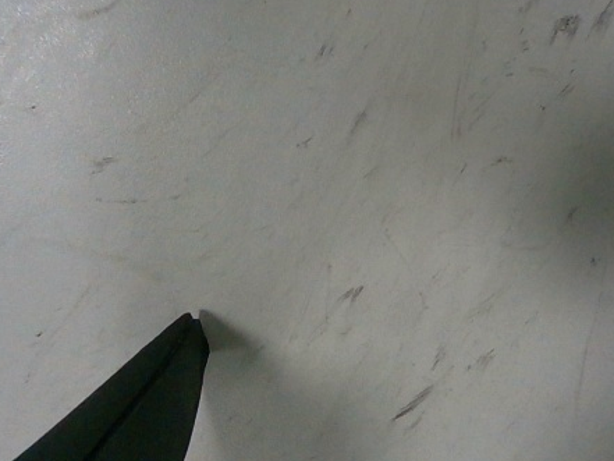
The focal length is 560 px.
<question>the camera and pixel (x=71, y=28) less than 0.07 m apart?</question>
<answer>no</answer>
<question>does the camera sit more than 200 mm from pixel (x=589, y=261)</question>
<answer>no</answer>
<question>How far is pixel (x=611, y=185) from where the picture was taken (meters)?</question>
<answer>around 0.099 m</answer>
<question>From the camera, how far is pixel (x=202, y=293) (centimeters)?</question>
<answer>around 10.1 cm</answer>
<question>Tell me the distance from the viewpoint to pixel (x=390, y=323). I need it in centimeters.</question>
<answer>around 10.4 cm</answer>
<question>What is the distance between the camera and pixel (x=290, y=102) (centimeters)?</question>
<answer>around 9.2 cm</answer>
